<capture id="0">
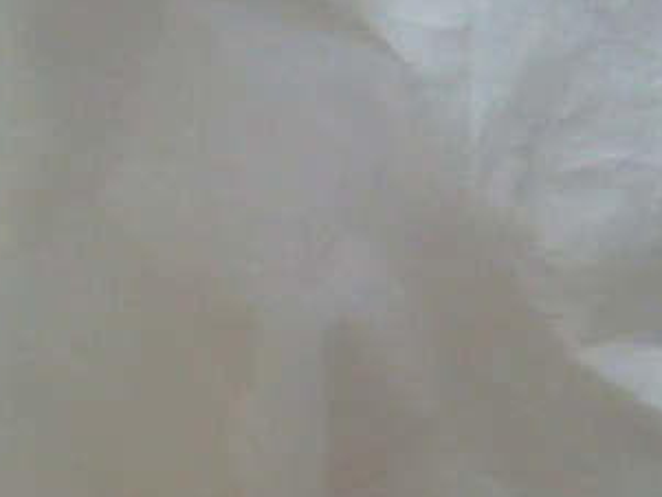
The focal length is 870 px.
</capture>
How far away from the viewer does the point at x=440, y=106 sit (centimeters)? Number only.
10.7

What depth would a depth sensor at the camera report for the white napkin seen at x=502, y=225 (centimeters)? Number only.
10.8

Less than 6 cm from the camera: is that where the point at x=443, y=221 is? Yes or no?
no

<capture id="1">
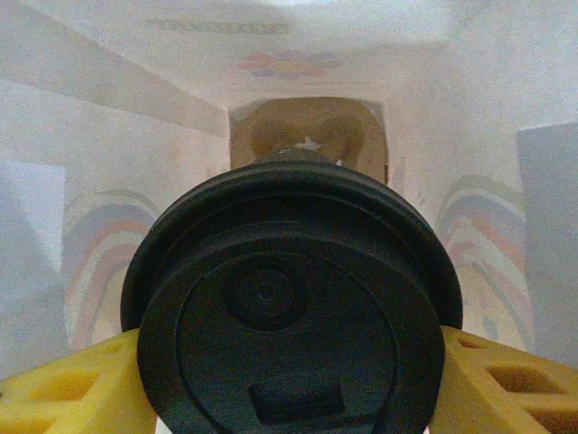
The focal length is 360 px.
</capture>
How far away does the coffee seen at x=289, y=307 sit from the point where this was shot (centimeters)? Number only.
7.6

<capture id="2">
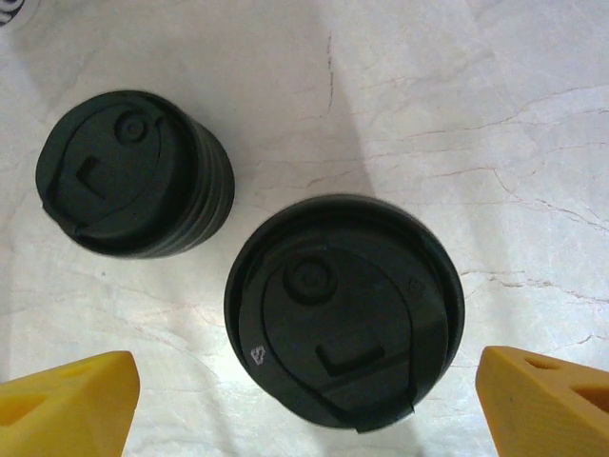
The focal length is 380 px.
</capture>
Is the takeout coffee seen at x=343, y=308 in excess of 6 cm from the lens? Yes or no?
yes

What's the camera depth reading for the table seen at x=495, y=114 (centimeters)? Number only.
21.9

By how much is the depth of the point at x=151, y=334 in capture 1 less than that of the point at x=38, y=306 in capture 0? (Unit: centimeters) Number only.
3.4

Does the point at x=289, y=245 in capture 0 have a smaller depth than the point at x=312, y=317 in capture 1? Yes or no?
no

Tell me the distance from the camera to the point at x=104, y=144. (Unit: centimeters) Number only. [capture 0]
10.8

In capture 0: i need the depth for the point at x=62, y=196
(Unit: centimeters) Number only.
10.9

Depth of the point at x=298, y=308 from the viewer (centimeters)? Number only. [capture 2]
12.9

